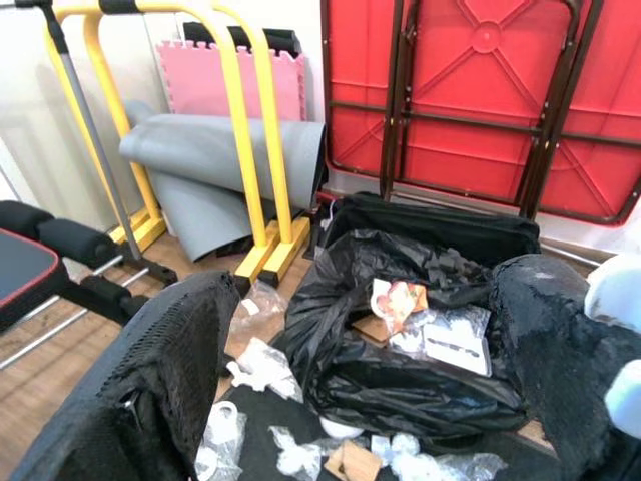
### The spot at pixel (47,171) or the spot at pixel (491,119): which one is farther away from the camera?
The spot at pixel (47,171).

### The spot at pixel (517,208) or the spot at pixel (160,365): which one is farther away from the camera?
The spot at pixel (517,208).

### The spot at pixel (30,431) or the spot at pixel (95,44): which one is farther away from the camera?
The spot at pixel (95,44).

